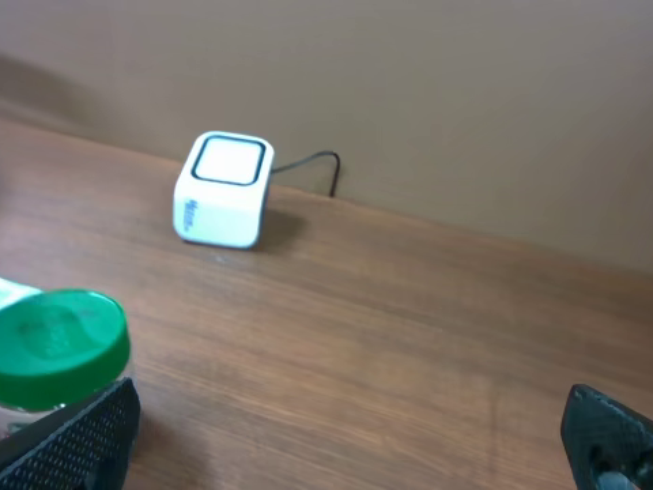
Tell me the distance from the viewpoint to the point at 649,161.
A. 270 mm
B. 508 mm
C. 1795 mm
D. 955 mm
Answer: B
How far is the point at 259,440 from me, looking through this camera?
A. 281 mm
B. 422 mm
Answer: A
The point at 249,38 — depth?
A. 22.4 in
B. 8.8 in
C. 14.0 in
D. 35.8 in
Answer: A
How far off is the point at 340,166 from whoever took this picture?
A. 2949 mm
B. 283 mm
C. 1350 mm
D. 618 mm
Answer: D
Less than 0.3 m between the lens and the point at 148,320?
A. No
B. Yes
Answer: A
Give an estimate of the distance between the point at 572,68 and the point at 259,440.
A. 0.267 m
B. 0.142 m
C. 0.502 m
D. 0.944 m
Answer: C
